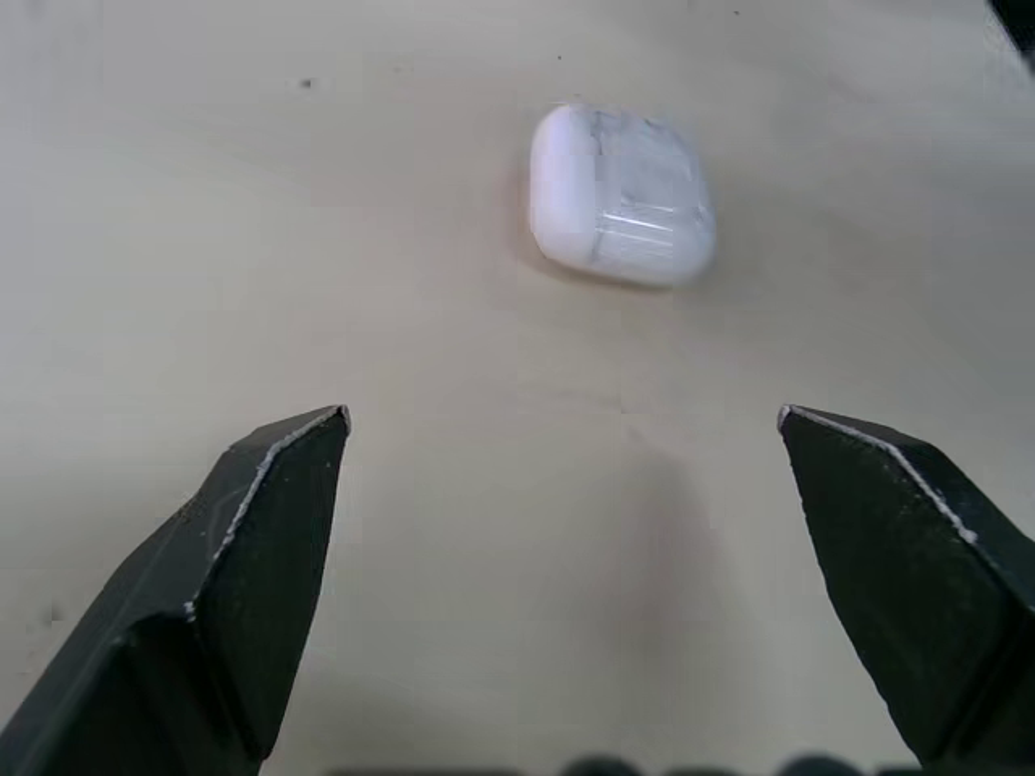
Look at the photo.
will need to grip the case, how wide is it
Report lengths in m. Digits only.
0.044
